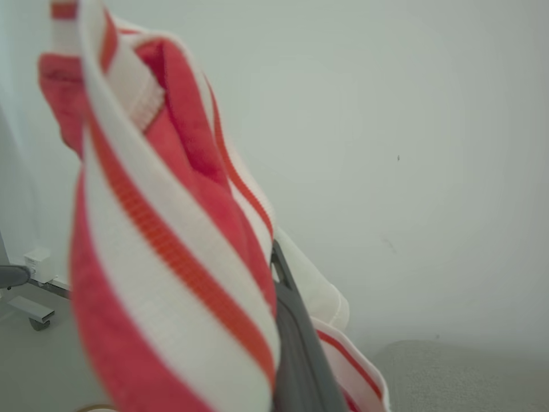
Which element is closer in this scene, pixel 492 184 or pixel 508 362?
pixel 508 362

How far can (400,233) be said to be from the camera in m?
0.530

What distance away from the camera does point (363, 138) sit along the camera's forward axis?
507mm

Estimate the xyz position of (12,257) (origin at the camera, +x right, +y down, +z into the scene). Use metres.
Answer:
(-1.013, 0.194, 0.977)

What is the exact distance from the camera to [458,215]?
491mm

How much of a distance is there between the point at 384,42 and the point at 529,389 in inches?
20.75

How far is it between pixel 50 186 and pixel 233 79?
0.676 metres

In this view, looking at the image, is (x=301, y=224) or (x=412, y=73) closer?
(x=412, y=73)

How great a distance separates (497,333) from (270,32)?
69.9 cm

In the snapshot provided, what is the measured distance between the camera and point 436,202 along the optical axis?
49.7 centimetres

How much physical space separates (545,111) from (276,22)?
440mm

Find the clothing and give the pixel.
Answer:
[169, 274]

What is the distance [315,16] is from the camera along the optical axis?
1.567 feet

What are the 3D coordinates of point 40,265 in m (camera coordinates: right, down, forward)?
(-0.790, 0.199, 0.862)

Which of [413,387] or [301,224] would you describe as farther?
[301,224]

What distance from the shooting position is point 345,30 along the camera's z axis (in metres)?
0.470

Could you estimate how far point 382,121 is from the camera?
0.490 meters

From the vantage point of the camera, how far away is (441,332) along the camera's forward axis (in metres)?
0.553

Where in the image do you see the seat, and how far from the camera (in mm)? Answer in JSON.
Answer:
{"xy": [466, 371], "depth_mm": 364}
